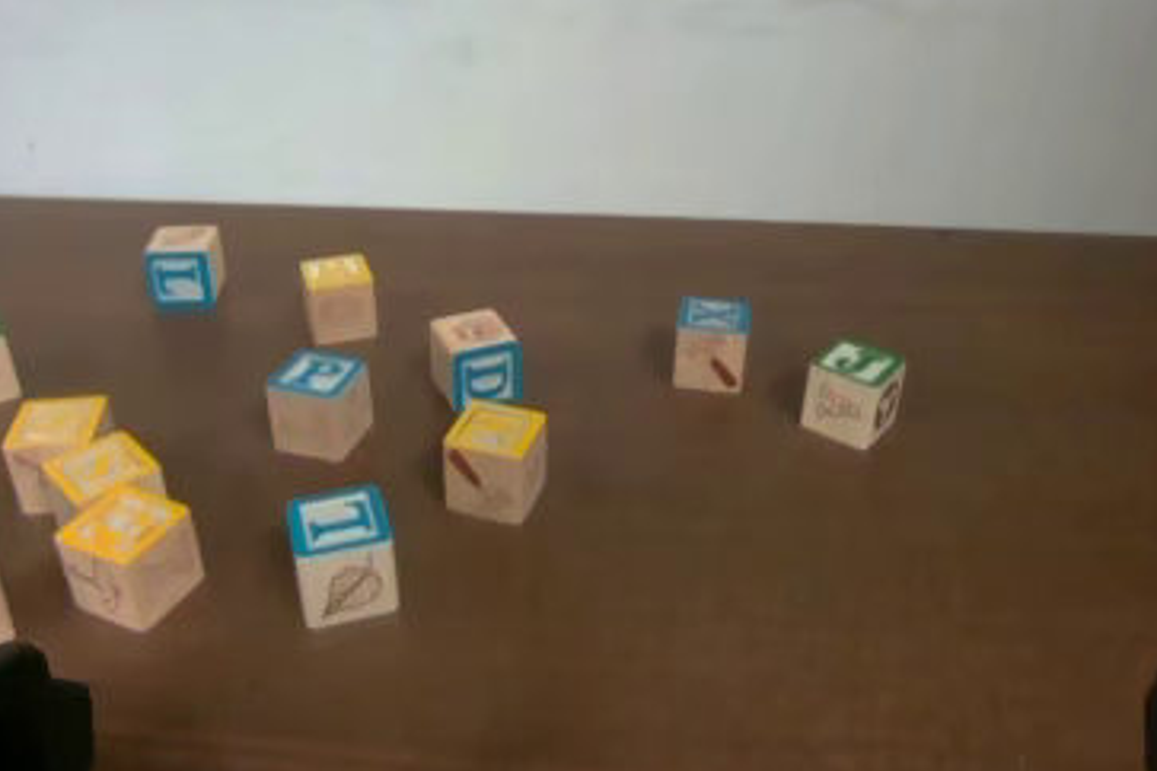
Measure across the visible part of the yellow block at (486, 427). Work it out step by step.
Physical size ≈ 2.9 cm
Endpoints: (457, 423), (535, 435)
Size in pixels = √((535 - 457)² + (435 - 423)²) = 79 px
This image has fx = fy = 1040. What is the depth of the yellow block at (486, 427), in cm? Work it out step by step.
Depth = focal length × physical size / size in pixels = 1040 × 2.9 / 79 = 38.2 cm
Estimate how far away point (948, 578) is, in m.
0.358
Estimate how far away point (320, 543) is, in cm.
32.1
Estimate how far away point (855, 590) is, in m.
0.352
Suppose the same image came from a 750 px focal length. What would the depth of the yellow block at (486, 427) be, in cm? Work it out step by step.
Depth = focal length × physical size / size in pixels = 750 × 2.9 / 79 = 27.5 cm
